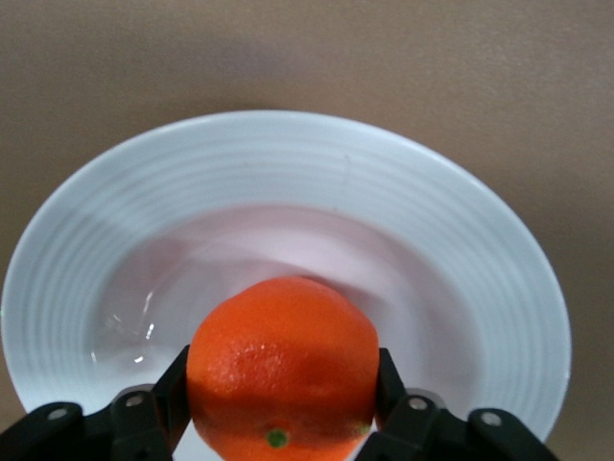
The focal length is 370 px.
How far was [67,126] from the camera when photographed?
0.456ft

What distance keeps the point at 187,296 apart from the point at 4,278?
8.4 cm

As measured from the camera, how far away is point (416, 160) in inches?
4.65

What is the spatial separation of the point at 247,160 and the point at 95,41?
68 millimetres

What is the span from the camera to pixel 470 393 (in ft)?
0.540

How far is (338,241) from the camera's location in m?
0.145

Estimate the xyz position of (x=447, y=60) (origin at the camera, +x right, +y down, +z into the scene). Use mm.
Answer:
(46, -59, 125)

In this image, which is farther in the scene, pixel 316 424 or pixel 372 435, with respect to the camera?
pixel 316 424

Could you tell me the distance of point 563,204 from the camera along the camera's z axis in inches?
5.59

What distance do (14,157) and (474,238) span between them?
0.582 feet

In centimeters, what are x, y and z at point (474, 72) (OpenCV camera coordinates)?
(5.6, -5.5, 12.6)

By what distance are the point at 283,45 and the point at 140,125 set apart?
60mm

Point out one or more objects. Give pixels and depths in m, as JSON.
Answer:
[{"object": "plate", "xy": [460, 240], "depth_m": 0.132}]

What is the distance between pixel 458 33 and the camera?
0.121 m

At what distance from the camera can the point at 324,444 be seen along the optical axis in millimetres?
119

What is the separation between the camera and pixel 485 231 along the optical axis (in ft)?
0.423

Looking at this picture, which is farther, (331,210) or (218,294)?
(218,294)

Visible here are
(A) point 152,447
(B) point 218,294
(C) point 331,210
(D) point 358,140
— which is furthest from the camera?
(B) point 218,294
